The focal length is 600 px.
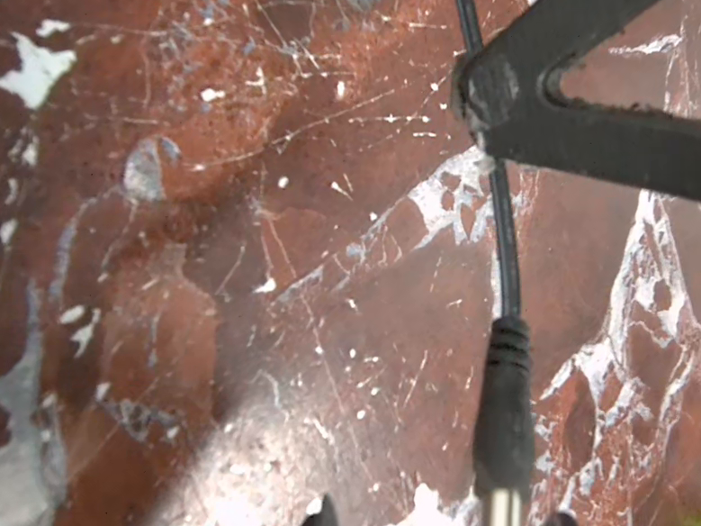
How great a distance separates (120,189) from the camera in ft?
0.38

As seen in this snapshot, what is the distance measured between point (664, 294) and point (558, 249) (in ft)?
0.23

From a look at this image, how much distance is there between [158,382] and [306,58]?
2.73 inches

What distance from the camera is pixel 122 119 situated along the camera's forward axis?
0.12 metres

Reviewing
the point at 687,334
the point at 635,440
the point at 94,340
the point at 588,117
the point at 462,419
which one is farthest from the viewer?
the point at 687,334

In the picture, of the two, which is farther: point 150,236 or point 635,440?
point 635,440

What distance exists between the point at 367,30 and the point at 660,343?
16.1 centimetres

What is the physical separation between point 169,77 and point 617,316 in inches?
6.44

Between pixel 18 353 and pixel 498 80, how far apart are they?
0.09 meters

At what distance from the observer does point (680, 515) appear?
0.23m

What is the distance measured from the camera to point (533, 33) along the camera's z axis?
92mm

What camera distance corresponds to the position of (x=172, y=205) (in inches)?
4.76

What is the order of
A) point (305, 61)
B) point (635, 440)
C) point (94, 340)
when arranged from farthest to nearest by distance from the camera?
point (635, 440) → point (305, 61) → point (94, 340)

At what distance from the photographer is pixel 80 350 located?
0.373ft

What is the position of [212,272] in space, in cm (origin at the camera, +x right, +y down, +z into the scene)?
(-2.6, 0.1, 12.6)

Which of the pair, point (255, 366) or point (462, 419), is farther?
point (462, 419)

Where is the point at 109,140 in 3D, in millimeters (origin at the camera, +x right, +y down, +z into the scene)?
(-42, -21, 114)

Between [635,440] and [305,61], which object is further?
[635,440]

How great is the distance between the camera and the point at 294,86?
0.441ft

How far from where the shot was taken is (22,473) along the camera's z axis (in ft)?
0.36

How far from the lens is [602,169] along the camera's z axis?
9.0cm

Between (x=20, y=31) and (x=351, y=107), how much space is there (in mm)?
66

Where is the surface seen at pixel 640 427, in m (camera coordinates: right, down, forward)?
(0.107, 0.056, 0.215)
